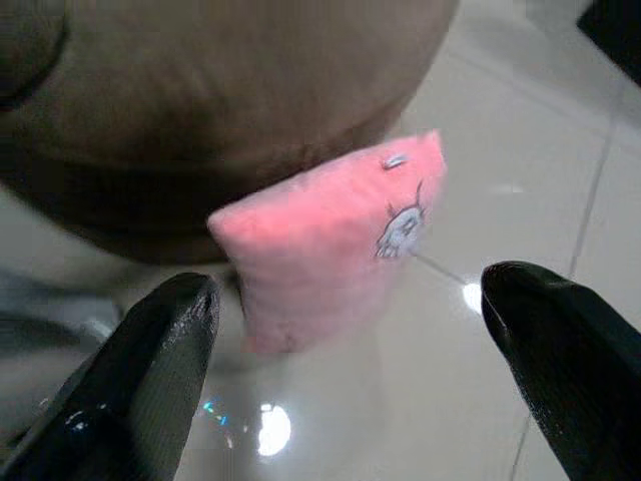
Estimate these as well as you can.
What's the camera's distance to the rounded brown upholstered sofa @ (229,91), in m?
roughly 0.440 m
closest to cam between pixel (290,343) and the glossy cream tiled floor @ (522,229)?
pixel (290,343)
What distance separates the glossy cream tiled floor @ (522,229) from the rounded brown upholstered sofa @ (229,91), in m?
roughly 0.715 m
